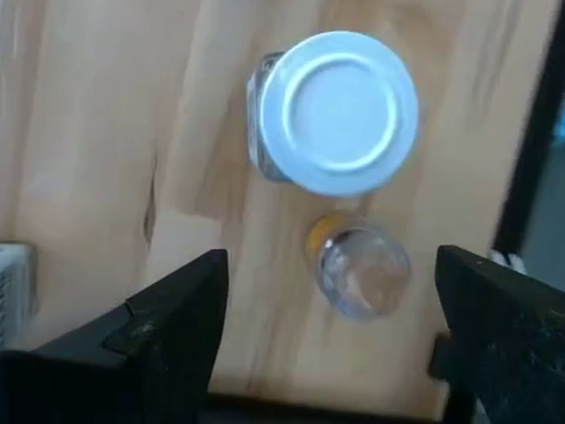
[INFO] width of the cap at (340, 94) (inches): 1.7
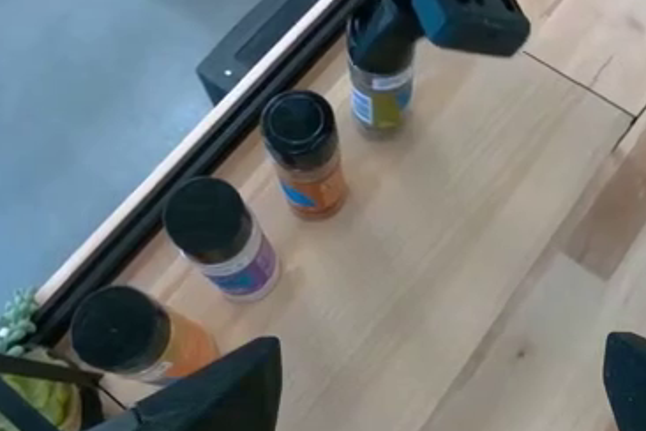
[INFO] width of the black-capped spice jar at (210, 223) (inches): 1.6
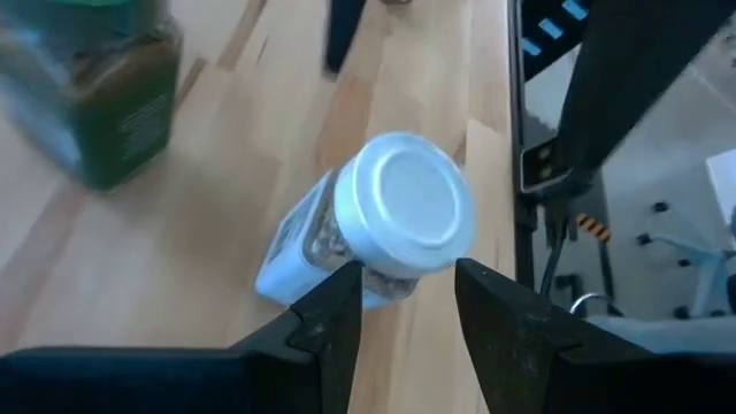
[INFO] width of the white-capped jar (inches): 1.9
